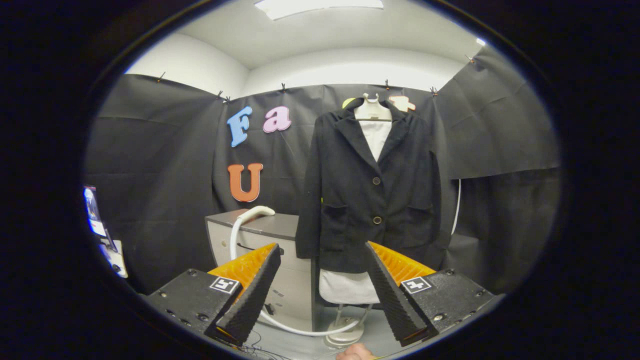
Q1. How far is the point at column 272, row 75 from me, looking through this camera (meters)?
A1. ~1.305 meters

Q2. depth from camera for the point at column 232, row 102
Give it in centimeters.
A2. ~104.8 centimeters

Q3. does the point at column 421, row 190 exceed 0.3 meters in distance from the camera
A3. Yes

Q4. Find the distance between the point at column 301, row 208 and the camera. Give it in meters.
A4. ~0.495 meters

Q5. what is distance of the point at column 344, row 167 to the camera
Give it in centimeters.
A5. ~47.8 centimeters

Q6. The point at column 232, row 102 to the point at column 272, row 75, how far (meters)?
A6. ~0.641 meters

